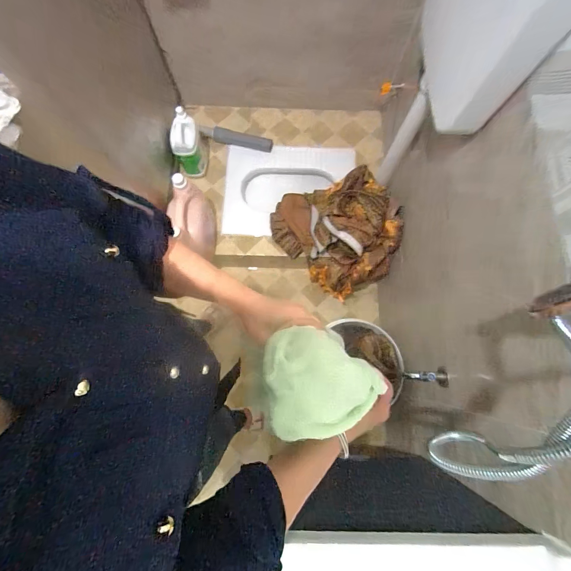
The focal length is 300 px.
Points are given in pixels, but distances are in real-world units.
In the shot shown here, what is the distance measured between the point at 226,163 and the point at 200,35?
0.445 meters

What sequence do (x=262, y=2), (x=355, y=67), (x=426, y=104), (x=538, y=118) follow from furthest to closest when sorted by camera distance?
(x=355, y=67), (x=262, y=2), (x=426, y=104), (x=538, y=118)

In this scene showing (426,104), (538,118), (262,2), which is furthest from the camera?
(262,2)

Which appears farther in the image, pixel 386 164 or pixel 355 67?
pixel 355 67

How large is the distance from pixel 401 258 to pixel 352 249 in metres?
0.205

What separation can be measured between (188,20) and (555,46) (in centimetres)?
113.2

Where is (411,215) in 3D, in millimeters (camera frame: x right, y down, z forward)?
(438, -243, 1051)

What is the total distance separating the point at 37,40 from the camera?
0.733m

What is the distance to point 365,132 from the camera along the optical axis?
1.294 m

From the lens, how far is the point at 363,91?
125.3 centimetres

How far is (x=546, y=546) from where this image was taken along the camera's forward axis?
0.454 metres

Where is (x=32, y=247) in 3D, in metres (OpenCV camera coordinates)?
(-0.207, -0.031, 0.247)

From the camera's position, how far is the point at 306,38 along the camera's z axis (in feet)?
3.764

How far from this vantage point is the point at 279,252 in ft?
3.923

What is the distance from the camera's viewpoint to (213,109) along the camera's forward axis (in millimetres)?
1314

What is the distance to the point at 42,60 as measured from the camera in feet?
2.458

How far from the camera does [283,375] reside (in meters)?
0.315

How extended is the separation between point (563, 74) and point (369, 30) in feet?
2.893

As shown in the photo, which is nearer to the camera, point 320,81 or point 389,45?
point 389,45

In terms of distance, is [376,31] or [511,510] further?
[376,31]

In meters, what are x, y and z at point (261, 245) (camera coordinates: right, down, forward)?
(-0.098, -0.160, 1.207)

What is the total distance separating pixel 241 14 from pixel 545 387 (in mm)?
1383

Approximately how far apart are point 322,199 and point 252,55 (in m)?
0.651
